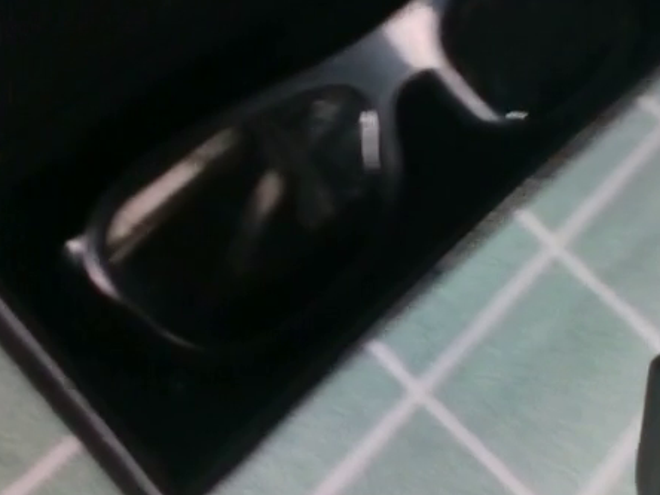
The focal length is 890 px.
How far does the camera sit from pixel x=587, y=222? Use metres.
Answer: 0.207 metres
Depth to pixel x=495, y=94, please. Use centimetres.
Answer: 17.2 centimetres
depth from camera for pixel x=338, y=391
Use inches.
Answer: 7.3 inches
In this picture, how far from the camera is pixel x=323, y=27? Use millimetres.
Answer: 168 millimetres
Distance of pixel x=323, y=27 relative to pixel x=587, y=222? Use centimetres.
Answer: 8.1 centimetres
